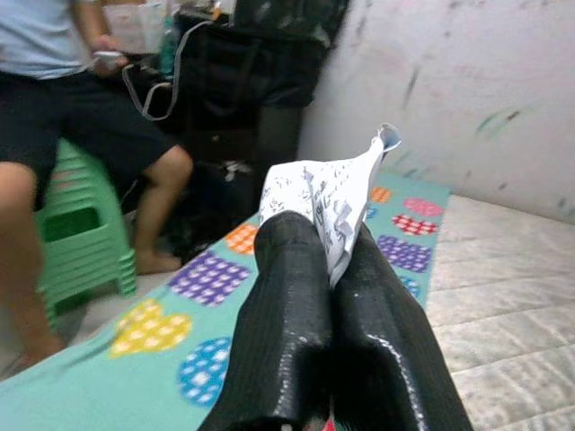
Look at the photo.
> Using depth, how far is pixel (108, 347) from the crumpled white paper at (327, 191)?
57.2 cm
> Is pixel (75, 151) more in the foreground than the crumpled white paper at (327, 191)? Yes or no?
no
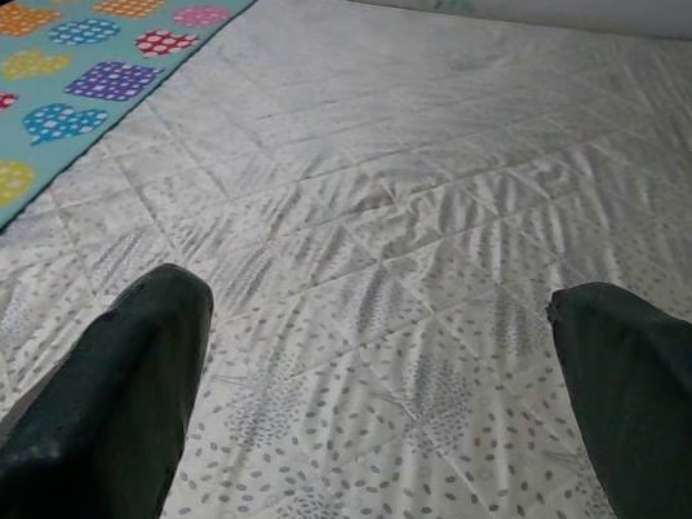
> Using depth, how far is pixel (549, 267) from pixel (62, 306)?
55.4 cm
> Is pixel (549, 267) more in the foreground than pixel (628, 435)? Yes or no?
no
